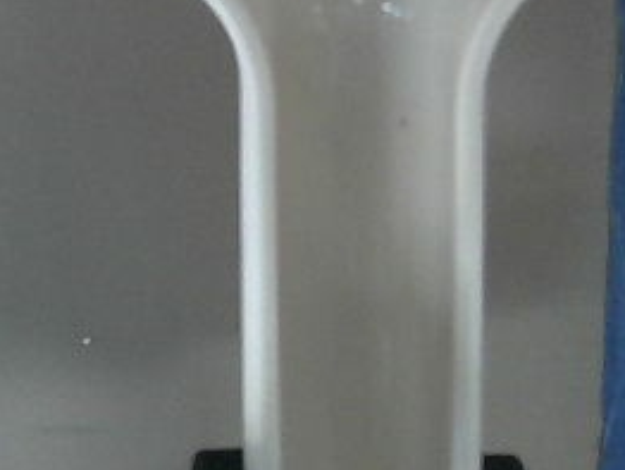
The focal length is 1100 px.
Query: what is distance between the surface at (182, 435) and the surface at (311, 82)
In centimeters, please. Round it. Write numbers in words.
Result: ten centimetres
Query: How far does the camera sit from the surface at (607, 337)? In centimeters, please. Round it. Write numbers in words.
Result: twenty-two centimetres
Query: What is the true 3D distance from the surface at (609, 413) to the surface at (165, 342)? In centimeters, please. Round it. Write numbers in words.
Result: nine centimetres
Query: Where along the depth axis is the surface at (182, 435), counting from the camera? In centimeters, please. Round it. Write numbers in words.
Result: twenty-two centimetres
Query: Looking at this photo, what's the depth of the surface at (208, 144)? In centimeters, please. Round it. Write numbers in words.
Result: twenty centimetres
